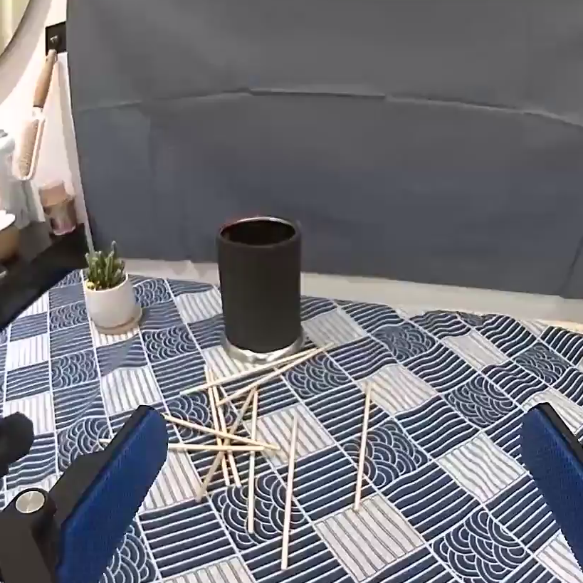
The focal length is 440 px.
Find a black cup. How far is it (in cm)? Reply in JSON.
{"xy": [258, 251], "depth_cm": 49.3}
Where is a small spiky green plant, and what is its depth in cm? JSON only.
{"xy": [104, 267], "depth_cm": 56.8}
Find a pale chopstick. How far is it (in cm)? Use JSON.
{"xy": [294, 415], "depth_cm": 48.2}
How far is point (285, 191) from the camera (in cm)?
69.8
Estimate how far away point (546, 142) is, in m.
0.592
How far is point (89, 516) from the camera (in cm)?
6.8
